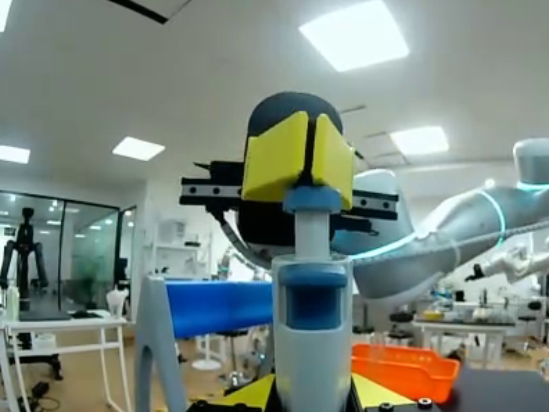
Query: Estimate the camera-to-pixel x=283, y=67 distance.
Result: around 7.3 feet
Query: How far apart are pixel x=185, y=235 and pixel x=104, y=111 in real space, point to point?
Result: around 9.1 feet
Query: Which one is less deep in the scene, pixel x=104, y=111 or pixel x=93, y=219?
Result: pixel x=104, y=111
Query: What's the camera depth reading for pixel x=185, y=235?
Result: around 16.3 feet
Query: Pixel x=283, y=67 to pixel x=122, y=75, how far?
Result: around 4.6 feet
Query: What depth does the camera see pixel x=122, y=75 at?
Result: around 7.2 feet
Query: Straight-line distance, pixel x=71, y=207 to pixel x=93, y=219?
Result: around 1.8 feet
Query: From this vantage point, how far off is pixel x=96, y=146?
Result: around 11.3 feet
